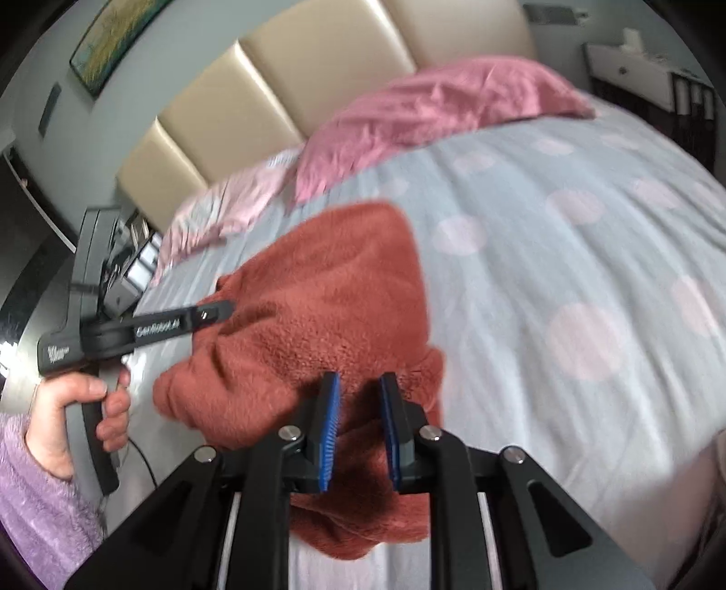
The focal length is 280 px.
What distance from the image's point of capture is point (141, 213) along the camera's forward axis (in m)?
1.073

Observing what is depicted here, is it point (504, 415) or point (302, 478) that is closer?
point (302, 478)

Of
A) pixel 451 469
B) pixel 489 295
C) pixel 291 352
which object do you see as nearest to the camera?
pixel 451 469

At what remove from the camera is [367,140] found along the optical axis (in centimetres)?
53.6

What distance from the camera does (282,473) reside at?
0.060 m

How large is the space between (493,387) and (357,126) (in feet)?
1.942

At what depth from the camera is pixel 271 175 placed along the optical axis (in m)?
0.739

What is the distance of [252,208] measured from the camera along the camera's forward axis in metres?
0.673

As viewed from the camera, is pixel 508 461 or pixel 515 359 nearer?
pixel 508 461

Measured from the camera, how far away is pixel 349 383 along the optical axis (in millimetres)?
117

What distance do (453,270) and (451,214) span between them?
0.322 feet

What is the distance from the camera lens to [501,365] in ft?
0.648

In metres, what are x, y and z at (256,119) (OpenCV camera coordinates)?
(-0.375, -0.663, 0.788)

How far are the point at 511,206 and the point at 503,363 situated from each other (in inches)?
7.94

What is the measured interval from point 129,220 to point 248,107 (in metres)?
1.040

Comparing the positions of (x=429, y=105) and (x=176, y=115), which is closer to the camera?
(x=429, y=105)

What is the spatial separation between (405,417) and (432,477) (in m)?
0.023

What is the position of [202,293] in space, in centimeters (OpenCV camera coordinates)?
(-35.6, -2.6, 55.7)

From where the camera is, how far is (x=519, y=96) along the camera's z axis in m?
0.390

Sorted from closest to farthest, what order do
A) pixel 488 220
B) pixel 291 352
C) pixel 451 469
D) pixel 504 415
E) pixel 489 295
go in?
pixel 451 469 → pixel 291 352 → pixel 504 415 → pixel 489 295 → pixel 488 220

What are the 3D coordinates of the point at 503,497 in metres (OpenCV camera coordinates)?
(0.038, 0.051, 0.054)

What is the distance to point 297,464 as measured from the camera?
6.7cm

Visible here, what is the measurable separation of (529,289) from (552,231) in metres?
0.086
